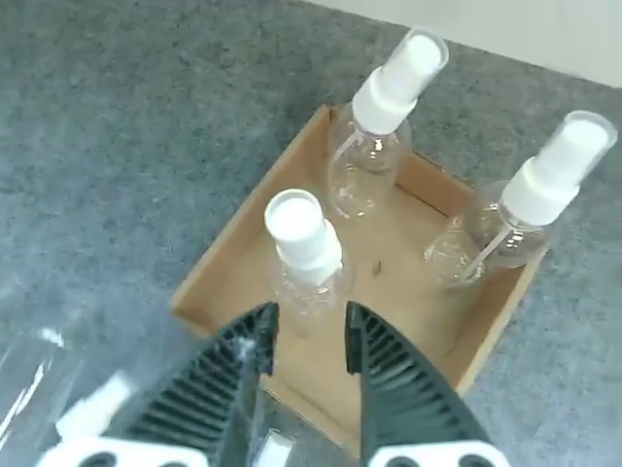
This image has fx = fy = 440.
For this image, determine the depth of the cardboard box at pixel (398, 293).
Approx. 0.27 meters
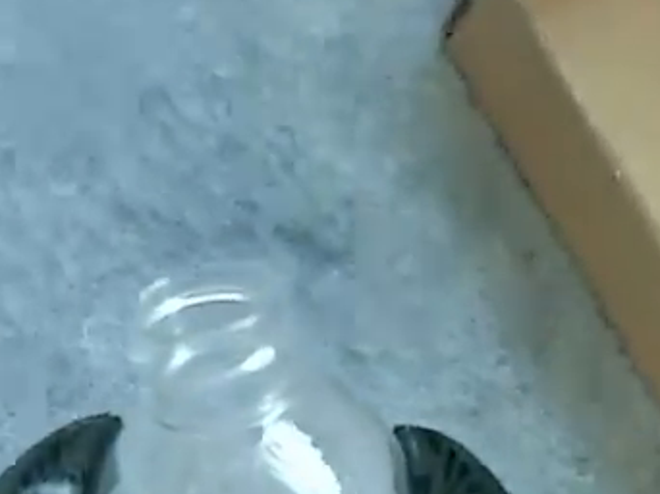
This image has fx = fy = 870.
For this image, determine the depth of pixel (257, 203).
Approx. 0.21 meters
